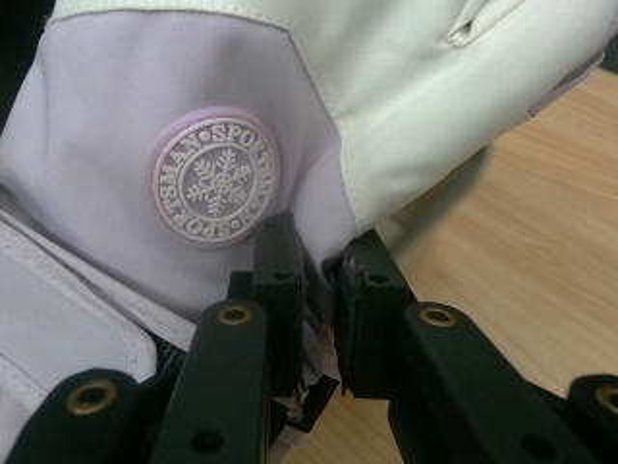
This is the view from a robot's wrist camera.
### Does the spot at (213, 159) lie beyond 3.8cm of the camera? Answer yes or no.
Yes

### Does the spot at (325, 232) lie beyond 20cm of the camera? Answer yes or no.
No

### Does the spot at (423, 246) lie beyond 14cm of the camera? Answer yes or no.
Yes

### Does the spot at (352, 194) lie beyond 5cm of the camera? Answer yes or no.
Yes

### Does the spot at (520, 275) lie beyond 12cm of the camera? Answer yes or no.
Yes

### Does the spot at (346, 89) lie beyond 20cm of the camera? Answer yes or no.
No

